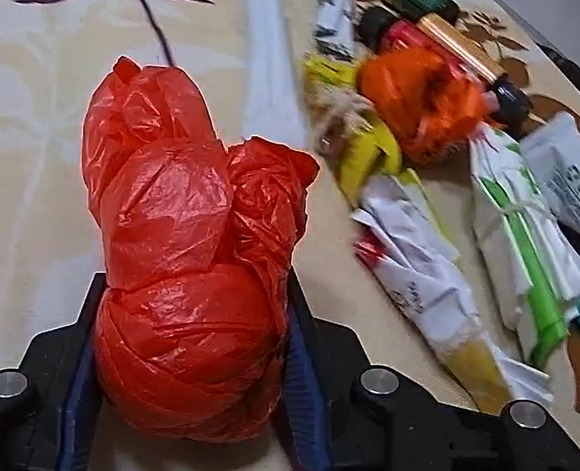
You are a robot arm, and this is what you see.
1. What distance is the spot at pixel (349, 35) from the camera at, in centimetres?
Roughly 22.8 centimetres
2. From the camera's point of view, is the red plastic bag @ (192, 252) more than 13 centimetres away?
No
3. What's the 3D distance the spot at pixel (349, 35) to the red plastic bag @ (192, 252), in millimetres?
Roughly 174 millimetres
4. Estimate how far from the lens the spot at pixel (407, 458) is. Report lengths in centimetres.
Roughly 6.9 centimetres
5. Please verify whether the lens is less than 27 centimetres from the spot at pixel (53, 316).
Yes
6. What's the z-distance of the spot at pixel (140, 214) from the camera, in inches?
Roughly 3.7 inches
